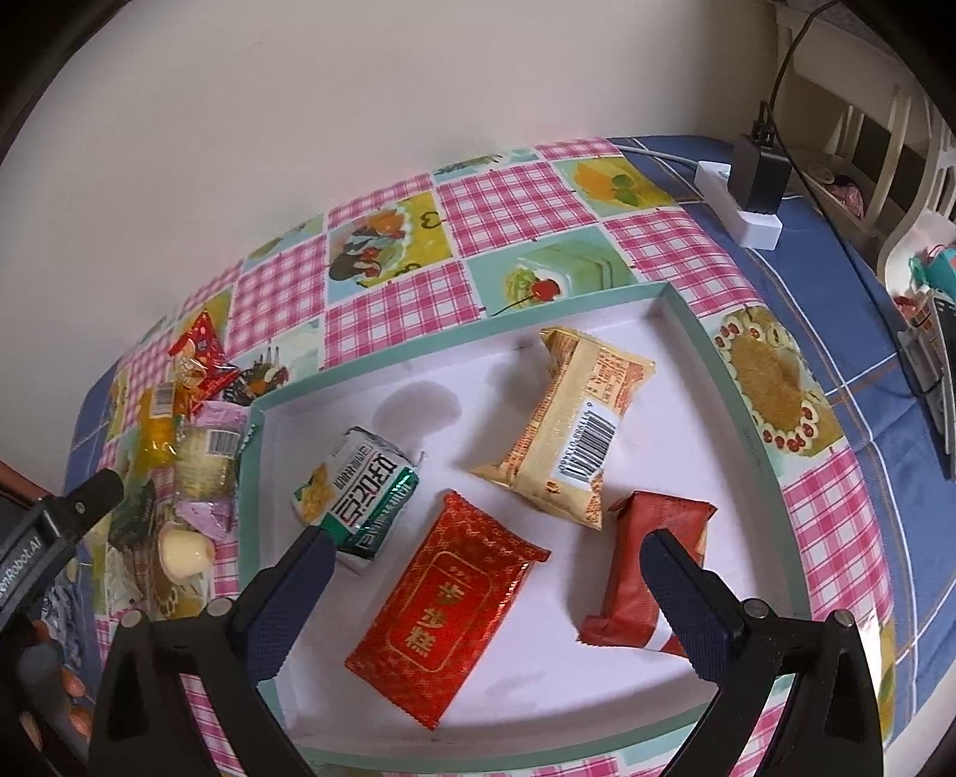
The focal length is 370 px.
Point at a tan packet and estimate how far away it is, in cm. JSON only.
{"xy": [573, 419], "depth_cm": 15.9}
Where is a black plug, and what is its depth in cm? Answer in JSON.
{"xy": [747, 198], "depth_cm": 20.9}
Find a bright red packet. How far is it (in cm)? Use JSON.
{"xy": [444, 616], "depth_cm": 15.8}
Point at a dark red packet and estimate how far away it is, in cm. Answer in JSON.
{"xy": [624, 582], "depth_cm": 13.7}
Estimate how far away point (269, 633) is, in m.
0.062
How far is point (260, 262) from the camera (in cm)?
34.0
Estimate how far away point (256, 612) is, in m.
0.060
